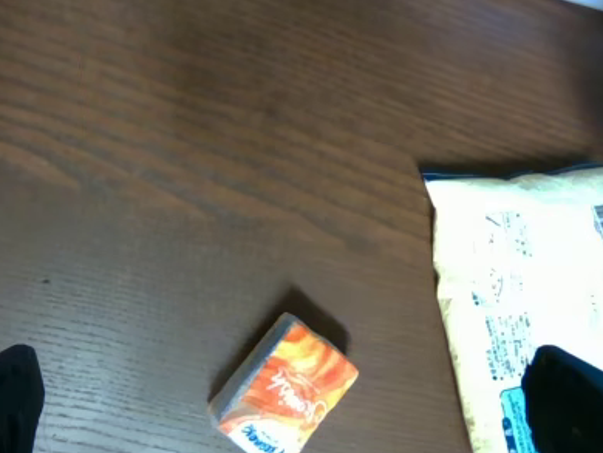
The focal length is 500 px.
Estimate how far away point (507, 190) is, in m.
0.30
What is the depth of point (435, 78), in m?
0.33
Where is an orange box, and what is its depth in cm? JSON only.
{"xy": [294, 378], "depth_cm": 27.6}
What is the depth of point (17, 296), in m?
0.28
